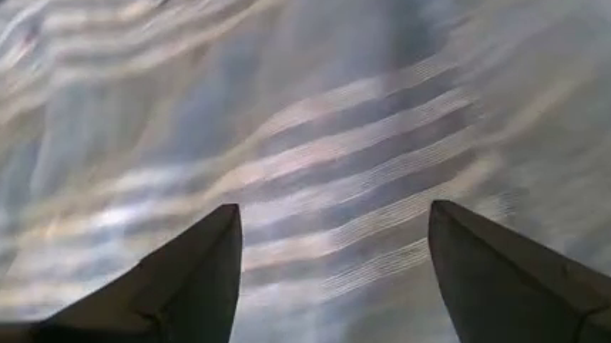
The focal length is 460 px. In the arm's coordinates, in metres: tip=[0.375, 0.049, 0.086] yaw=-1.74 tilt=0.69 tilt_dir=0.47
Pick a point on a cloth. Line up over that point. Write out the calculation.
Cloth: pixel (339, 59)
Where the gripper would land: (398, 233)
Error right in the picture ≈ -0.017 m
Error up in the picture ≈ 0.064 m
Picture right, in the arm's axes = (cos(yaw), sin(yaw)) = (cos(-1.74), sin(-1.74)) = (-0.168, -0.986)
Picture up, in the arm's axes = (-sin(yaw), cos(yaw)) = (0.986, -0.168)
Move = error right * picture right + error up * picture up = -0.017 * (-0.168, -0.986) + 0.064 * (0.986, -0.168) = (0.066, 0.006) m
New position = tip + move = (0.375, 0.049) + (0.066, 0.006) = (0.441, 0.055) m
Length of the move = sqrt(0.066^2 + 0.006^2) = 0.066 m
Already lined up (within 0.02 m)? 0.066 >= 0.02, so no
